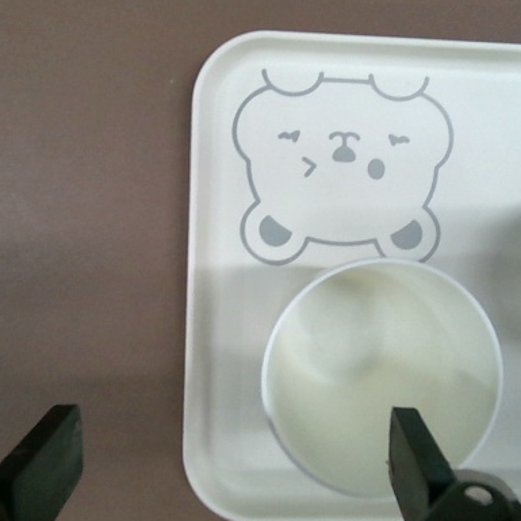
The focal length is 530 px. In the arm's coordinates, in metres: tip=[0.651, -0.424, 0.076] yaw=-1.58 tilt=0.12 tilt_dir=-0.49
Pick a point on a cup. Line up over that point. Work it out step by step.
Cup: pixel (382, 333)
Spot straight below the gripper: (237, 374)
Gap right in the image ≈ 0.069 m
Gap up in the image ≈ 0.017 m
Image right, in the arm's axes = (cos(yaw), sin(yaw)) = (cos(-1.58), sin(-1.58)) = (-0.009, -1.000)
Image up, in the arm's axes = (-sin(yaw), cos(yaw)) = (1.000, -0.009)
Move = gap right * image right + gap up * image up = 0.069 * (-0.009, -1.000) + 0.017 * (1.000, -0.009) = (0.016, -0.069) m
New position = tip + move = (0.651, -0.424) + (0.016, -0.069) = (0.667, -0.493) m
Length of the move = sqrt(0.016^2 + (-0.069)^2) = 0.071 m
Lined up to begin with (within 0.02 m)? 0.071 >= 0.02, so no
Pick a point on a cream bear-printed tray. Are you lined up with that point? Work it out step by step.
Cream bear-printed tray: pixel (455, 156)
Spot straight below the gripper: (237, 374)
Gap right in the image ≈ 0.105 m
Gap up in the image ≈ 0.100 m
Image right, in the arm's axes = (cos(yaw), sin(yaw)) = (cos(-1.58), sin(-1.58)) = (-0.009, -1.000)
Image up, in the arm's axes = (-sin(yaw), cos(yaw)) = (1.000, -0.009)
Move = gap right * image right + gap up * image up = 0.105 * (-0.009, -1.000) + 0.100 * (1.000, -0.009) = (0.099, -0.106) m
New position = tip + move = (0.651, -0.424) + (0.099, -0.106) = (0.750, -0.530) m
Length of the move = sqrt(0.099^2 + (-0.106)^2) = 0.145 m
Lined up (within 0.02 m)? 0.145 >= 0.02, so no
